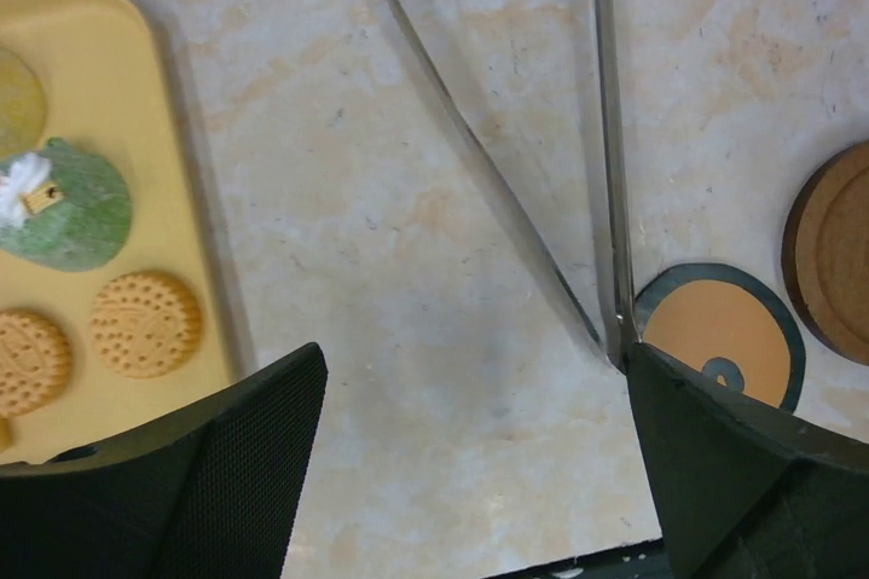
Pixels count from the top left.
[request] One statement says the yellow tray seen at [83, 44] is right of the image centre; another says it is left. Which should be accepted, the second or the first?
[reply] The second.
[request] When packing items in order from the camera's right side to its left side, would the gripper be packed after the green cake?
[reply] No.
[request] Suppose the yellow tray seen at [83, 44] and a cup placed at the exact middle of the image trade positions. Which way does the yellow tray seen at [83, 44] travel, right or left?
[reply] Right.
